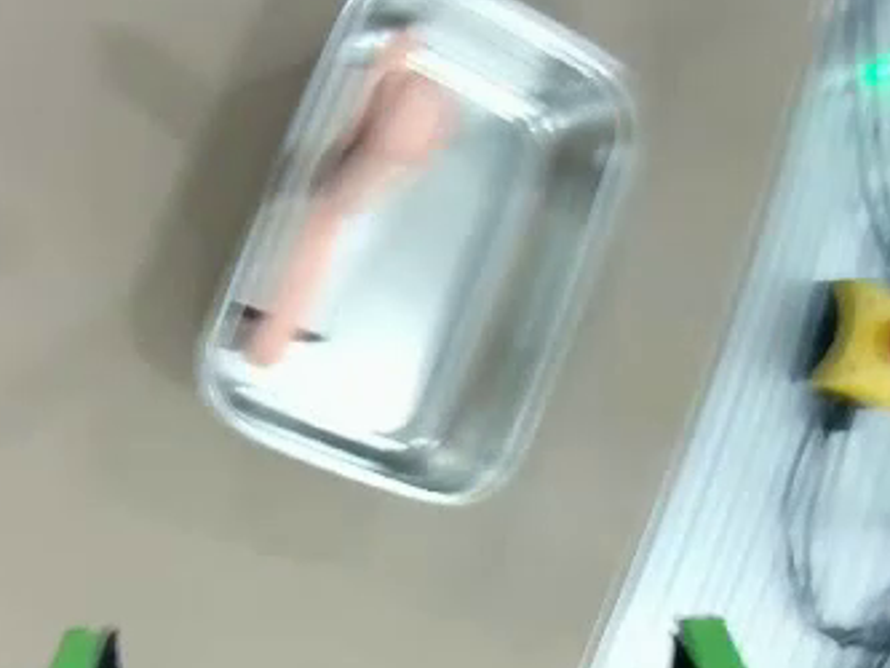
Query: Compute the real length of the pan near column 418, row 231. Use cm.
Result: 19.3 centimetres
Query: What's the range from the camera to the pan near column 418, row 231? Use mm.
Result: 413 millimetres
